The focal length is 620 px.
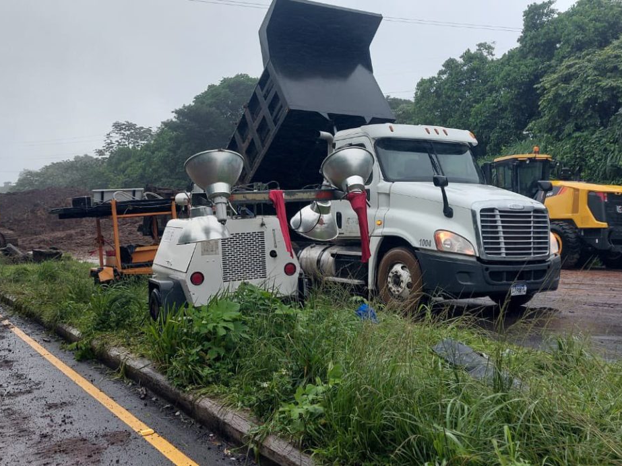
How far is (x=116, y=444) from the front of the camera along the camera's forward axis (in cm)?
427

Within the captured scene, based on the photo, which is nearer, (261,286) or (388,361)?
(388,361)

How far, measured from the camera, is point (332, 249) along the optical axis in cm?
943

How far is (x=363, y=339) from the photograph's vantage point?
4.52 m

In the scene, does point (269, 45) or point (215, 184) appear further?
point (269, 45)

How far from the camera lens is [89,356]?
22.1 ft

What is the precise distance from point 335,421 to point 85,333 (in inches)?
177

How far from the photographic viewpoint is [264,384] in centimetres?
445

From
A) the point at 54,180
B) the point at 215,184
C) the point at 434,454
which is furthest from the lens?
the point at 54,180

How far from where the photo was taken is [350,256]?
908 cm

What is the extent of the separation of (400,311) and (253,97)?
6065mm

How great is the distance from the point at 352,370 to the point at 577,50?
2420cm

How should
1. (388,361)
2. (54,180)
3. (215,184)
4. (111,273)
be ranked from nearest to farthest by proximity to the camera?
(388,361), (215,184), (111,273), (54,180)

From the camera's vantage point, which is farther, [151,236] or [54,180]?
[54,180]

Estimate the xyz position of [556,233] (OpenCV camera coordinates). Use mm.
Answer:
(5990, 7, 15258)

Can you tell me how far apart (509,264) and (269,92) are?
15.4 feet

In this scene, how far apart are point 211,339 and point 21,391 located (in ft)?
6.20

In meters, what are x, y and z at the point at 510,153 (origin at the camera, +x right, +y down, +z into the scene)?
(7.86, -3.15, 24.69)

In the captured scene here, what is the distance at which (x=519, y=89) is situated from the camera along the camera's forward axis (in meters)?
26.5

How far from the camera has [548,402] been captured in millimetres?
3290

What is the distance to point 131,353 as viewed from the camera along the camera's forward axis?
20.1 ft

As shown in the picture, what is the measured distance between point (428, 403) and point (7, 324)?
7.63 m

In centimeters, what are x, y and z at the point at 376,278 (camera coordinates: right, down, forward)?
(90, 63, 860)
